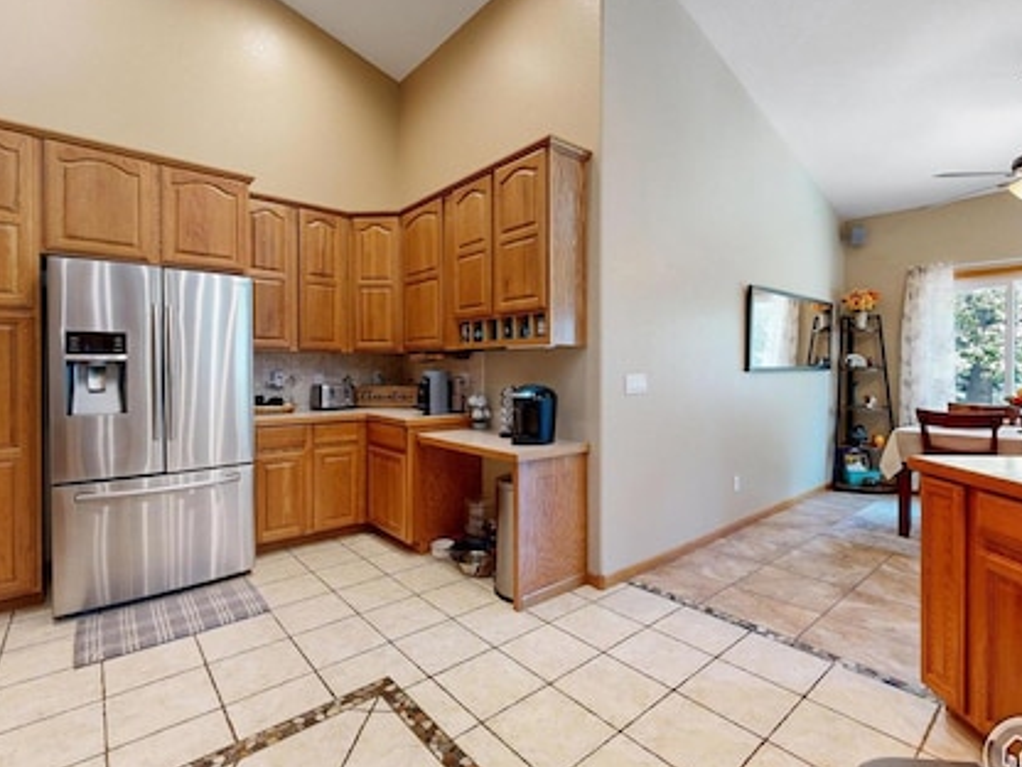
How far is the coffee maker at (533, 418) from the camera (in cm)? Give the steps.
Opposite edges: (533, 384), (533, 445)
Real size ≈ 35.0 cm
Apparent size = 445 - 384 = 61 px
Focal length ≈ 530 px
Depth = focal length · real size / apparent size = 530 · 35.0 / 61 = 304.1 cm
